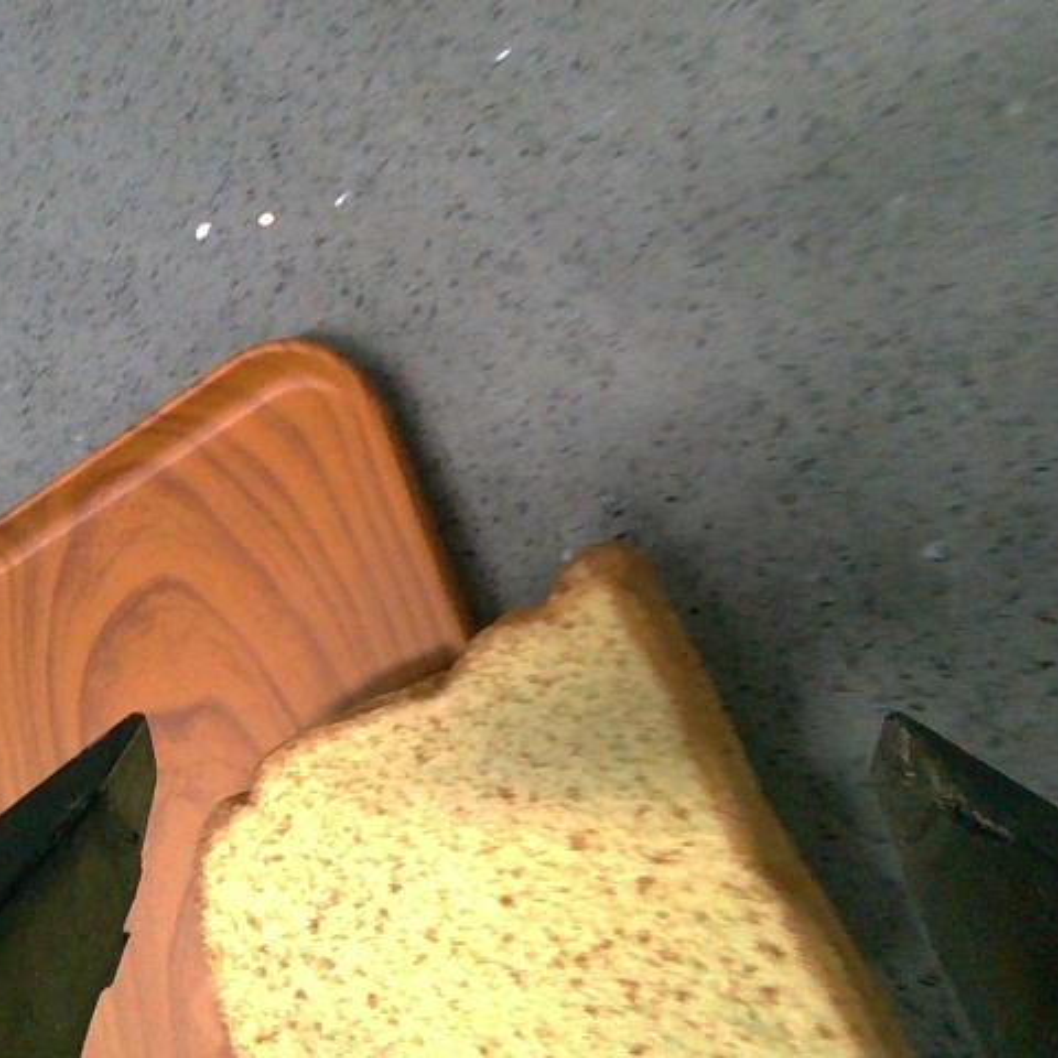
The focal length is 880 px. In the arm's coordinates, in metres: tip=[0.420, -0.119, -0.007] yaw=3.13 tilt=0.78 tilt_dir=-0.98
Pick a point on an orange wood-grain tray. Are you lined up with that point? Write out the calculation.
Orange wood-grain tray: at (234, 574)
Where the gripper would land if lowered vertically: (622, 704)
Gap right in the picture ≈ -0.109 m
Gap up in the picture ≈ 0.024 m
Picture right, in the arm's axes = (cos(yaw), sin(yaw)) = (cos(3.13), sin(3.13)) = (-1.000, 0.012)
Picture up, in the arm's axes = (-sin(yaw), cos(yaw)) = (-0.012, -1.000)
Move = gap right * picture right + gap up * picture up = -0.109 * (-1.000, 0.012) + 0.024 * (-0.012, -1.000) = (0.109, -0.025) m
Target = tip + move = (0.420, -0.119) + (0.109, -0.025) = (0.529, -0.144) m
Distance to move = sqrt(0.109^2 + (-0.025)^2) = 0.112 m
Lined up (within 0.02 m)? 0.112 >= 0.02, so no
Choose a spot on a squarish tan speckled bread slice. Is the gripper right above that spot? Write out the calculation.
Squarish tan speckled bread slice: at (527, 858)
Where the gripper would land if lowered vertically: (622, 704)
Gap right in the picture ≈ -0.019 m
Gap up in the picture ≈ -0.029 m
Picture right, in the arm's axes = (cos(yaw), sin(yaw)) = (cos(3.13), sin(3.13)) = (-1.000, 0.012)
Picture up, in the arm's axes = (-sin(yaw), cos(yaw)) = (-0.012, -1.000)
Move = gap right * picture right + gap up * picture up = -0.019 * (-1.000, 0.012) + (-0.029) * (-0.012, -1.000) = (0.019, 0.029) m
Target = tip + move = (0.420, -0.119) + (0.019, 0.029) = (0.439, -0.090) m
Distance to move = sqrt(0.019^2 + 0.029^2) = 0.035 m
Lined up (within 0.02 m)? 0.035 >= 0.02, so no
